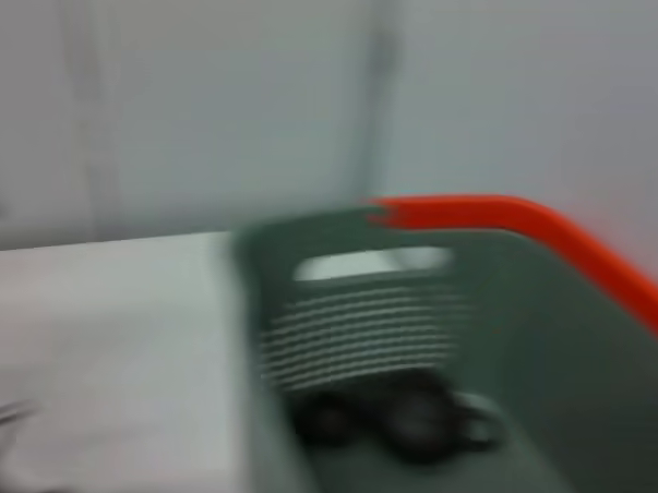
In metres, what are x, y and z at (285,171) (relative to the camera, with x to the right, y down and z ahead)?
(-0.049, -0.084, 0.739)

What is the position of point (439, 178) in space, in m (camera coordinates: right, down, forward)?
(0.125, -0.077, 0.746)

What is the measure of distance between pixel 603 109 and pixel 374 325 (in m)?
0.296

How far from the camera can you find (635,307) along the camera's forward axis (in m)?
0.465

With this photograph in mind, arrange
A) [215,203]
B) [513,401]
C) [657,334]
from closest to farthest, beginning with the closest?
[657,334] → [513,401] → [215,203]

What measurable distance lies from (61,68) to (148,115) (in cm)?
8.7

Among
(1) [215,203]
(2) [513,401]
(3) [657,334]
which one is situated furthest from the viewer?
(1) [215,203]

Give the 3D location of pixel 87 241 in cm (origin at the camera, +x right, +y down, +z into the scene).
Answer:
(-25.7, -0.5, 71.3)

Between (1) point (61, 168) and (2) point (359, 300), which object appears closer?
(2) point (359, 300)

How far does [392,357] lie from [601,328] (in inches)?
6.26

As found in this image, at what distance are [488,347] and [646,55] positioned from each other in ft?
0.921

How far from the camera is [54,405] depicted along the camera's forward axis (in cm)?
52.2

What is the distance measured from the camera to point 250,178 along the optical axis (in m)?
0.730

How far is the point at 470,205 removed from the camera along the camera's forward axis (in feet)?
1.607

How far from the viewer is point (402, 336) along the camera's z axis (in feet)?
1.715

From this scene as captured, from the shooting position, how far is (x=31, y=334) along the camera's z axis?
0.582 meters

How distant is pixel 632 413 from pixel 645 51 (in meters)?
0.300

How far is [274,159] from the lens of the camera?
2.382ft

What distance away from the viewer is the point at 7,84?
58.7 centimetres

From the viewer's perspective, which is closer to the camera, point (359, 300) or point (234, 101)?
point (359, 300)

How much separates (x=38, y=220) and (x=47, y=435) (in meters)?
0.260

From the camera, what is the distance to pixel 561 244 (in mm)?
506

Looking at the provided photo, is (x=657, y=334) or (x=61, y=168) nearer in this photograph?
(x=657, y=334)
